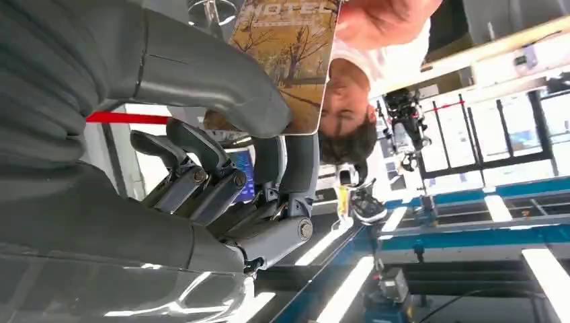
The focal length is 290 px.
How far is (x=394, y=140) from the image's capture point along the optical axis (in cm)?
427.6

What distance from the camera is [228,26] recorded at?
8.037 ft

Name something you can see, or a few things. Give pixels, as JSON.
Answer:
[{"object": "card", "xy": [289, 60]}]

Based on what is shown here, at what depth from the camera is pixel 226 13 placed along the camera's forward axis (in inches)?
83.74

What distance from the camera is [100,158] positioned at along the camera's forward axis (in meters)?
3.82

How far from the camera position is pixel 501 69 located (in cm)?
234.2

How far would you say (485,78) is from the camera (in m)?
2.40

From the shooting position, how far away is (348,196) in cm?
208.3
